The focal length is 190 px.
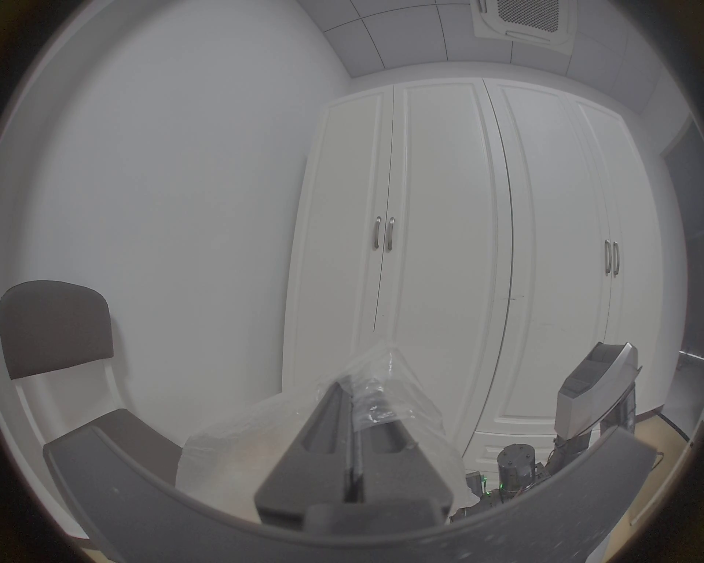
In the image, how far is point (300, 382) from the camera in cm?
73.0

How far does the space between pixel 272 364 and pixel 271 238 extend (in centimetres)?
70.8

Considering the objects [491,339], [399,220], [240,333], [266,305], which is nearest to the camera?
[491,339]

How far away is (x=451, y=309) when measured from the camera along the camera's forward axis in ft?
1.68

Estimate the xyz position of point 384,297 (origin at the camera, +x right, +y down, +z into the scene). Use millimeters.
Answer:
(106, 49, 602)

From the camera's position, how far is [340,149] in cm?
70.0

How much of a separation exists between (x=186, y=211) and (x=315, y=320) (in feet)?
2.08

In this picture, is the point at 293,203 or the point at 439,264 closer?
the point at 439,264

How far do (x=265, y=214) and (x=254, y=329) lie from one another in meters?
0.57

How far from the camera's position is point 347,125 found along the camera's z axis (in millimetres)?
690

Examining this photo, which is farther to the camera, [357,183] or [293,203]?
[293,203]

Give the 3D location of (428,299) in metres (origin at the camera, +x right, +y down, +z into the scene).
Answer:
(0.232, 0.051, 0.544)

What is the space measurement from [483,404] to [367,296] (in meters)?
0.52

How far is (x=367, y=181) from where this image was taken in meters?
0.64

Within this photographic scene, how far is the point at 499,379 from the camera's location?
1.425ft

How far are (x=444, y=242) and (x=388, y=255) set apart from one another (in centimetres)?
18.0

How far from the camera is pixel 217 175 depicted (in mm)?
588

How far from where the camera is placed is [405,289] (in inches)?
22.64

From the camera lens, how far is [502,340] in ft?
1.46

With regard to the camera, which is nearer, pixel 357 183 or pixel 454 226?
pixel 454 226

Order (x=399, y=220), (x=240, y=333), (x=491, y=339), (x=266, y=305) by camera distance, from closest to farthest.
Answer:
(x=491, y=339) → (x=399, y=220) → (x=240, y=333) → (x=266, y=305)

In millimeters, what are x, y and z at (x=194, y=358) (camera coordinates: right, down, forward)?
(-630, 305, 589)

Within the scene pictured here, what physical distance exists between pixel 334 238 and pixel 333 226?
4.8 centimetres
